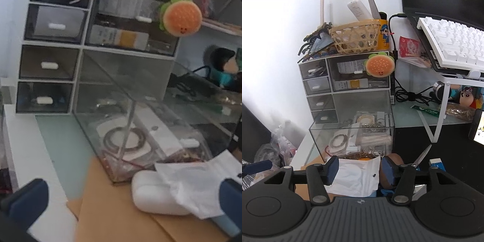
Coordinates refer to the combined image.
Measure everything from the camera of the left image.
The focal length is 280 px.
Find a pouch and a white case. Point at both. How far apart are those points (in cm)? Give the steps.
Pouch: pixel (196, 185), depth ≈ 23.0 cm
White case: pixel (154, 196), depth ≈ 22.5 cm
Gap in the image plane ≈ 3.7 cm
Depth gap = 23.0 − 22.5 = 0.5 cm
Distance = √(gap in the image plane² + depth gap²) = √(3.7² + 0.5²) = 3.7 cm
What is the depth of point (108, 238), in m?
0.20
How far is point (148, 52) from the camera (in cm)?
38.0
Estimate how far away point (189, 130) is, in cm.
27.5
